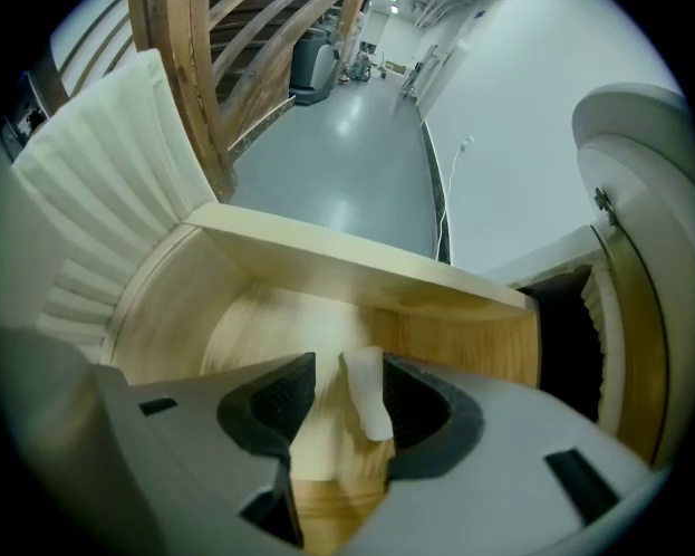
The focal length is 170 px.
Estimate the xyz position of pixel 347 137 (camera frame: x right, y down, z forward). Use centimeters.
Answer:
(-0.1, -107.7, 106.1)

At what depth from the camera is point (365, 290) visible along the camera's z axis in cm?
12.0

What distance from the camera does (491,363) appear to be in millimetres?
132

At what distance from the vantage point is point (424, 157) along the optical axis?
4.139 ft

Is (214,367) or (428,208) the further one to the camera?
(428,208)

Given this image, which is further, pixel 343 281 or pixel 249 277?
pixel 249 277

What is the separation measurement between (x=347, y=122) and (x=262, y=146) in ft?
2.662

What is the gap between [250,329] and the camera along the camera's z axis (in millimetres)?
143

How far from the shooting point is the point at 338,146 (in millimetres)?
1001

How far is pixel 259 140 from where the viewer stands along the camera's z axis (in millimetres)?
845

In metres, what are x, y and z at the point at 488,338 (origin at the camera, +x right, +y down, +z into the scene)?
(0.151, 0.067, 0.145)

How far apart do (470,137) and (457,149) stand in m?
0.126

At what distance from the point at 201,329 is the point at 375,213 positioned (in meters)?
0.935

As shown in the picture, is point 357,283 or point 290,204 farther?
point 290,204

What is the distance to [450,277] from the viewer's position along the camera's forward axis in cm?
8.7

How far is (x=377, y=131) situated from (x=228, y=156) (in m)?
1.313

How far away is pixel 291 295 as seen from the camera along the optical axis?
0.526 feet

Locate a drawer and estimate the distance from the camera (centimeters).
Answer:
[260,319], 14.8 centimeters
